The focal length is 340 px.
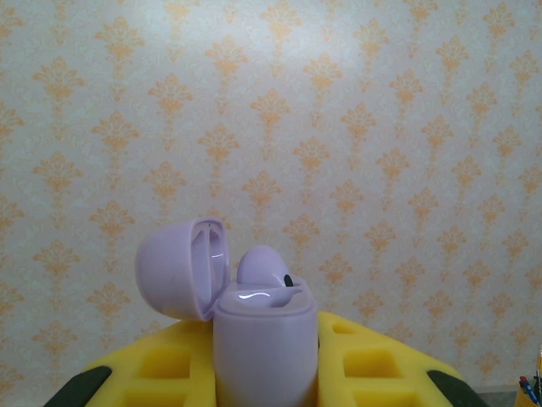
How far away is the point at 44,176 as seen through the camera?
1.508ft

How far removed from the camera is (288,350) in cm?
6.0

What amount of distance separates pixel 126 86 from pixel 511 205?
683 millimetres

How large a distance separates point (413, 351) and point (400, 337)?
64.2 centimetres

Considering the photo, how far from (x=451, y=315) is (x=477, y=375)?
0.514 ft

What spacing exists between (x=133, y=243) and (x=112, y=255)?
0.036 m

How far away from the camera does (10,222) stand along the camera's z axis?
46.0 cm

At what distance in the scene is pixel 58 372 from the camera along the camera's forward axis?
1.671 feet

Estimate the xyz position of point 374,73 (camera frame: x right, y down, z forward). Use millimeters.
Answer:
(161, -201, 534)

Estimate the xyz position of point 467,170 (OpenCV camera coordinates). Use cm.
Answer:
(34.2, -5.7, 60.1)

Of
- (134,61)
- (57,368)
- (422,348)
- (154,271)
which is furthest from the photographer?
(422,348)

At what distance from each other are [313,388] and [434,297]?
65.7 centimetres

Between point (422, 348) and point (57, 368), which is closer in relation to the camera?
point (57, 368)

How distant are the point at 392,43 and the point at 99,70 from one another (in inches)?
16.92

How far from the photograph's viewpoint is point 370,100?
1.774 ft

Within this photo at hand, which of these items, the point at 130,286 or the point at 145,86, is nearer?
the point at 145,86

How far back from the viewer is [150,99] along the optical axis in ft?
1.546

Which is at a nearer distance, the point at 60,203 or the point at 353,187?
the point at 60,203

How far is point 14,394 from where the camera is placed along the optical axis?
1.641ft

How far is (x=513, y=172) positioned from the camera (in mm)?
623

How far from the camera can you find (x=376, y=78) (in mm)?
536

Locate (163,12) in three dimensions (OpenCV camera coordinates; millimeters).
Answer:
(-145, -257, 456)

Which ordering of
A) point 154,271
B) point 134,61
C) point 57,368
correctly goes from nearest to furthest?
point 154,271 → point 134,61 → point 57,368
